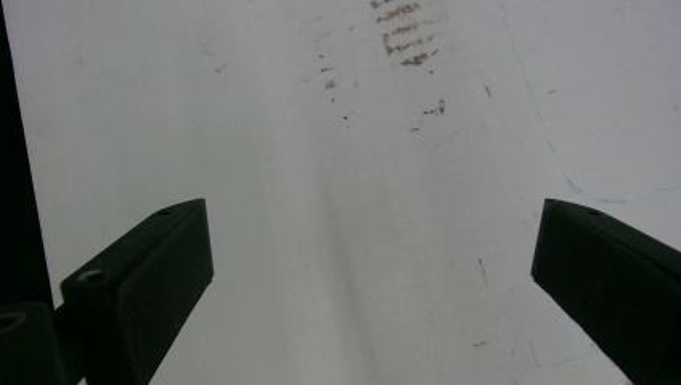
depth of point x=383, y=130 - 20.8 centimetres
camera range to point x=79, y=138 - 20.9 centimetres
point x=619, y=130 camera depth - 20.8 centimetres
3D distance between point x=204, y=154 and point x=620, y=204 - 24.6 centimetres
